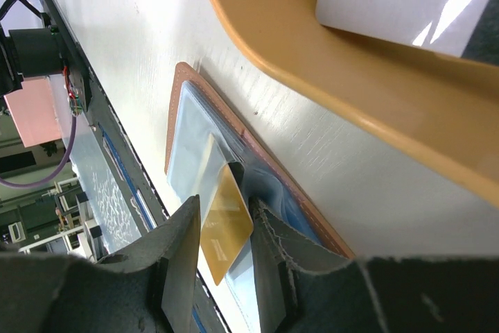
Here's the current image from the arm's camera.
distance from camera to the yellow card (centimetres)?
Somewhere near 14 cm.

